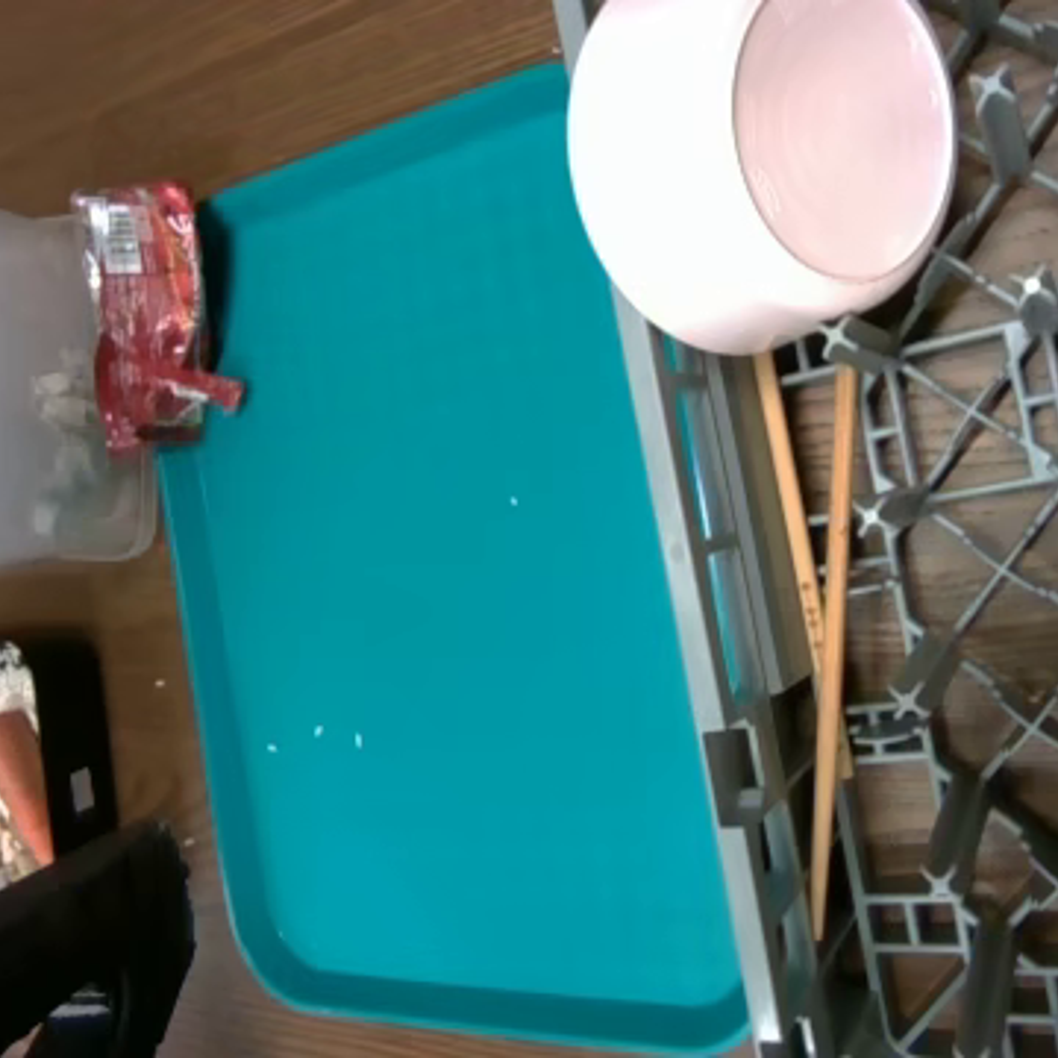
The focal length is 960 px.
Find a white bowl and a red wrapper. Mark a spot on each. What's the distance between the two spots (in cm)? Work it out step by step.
White bowl: at (759, 107), depth ≈ 23.6 cm
Red wrapper: at (160, 383), depth ≈ 46.9 cm
Difference in the image plane ≈ 26.8 cm
Depth difference = 46.9 - 23.6 = 23.3 cm
Straight-line distance = √(difference in the image plane² + depth difference²) = √(26.8² + 23.3²) = 35.5 cm
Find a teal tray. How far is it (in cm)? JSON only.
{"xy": [454, 762], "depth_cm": 44.4}
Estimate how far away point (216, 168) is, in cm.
48.7
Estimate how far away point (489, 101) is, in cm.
40.0
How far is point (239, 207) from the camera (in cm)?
46.8
